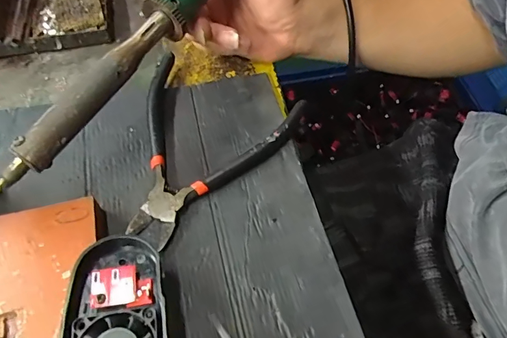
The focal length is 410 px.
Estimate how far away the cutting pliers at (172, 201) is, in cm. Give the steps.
Opposite edges: (126, 234), (305, 102)
True span parallel to the image plane ≈ 15.6 cm
Span in pixels = √((305 - 126)² + (234 - 102)²) = 222 px
Depth = focal length · true span / span in pixels = 410 · 15.6 / 222 = 28.8 cm
